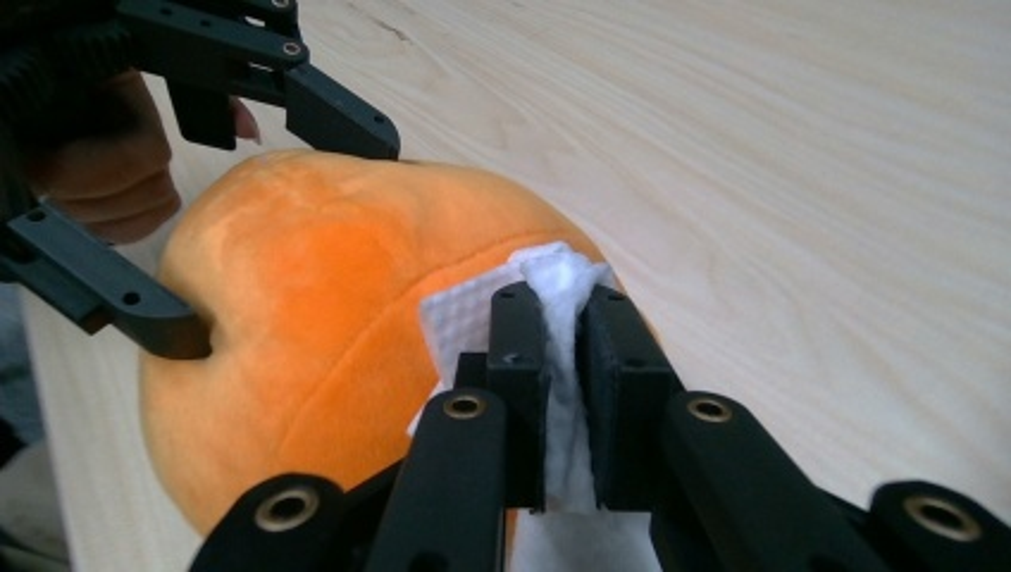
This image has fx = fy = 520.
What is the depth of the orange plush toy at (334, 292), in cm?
12.3
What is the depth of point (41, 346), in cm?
23.2
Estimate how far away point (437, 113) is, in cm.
30.4
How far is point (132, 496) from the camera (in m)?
0.184
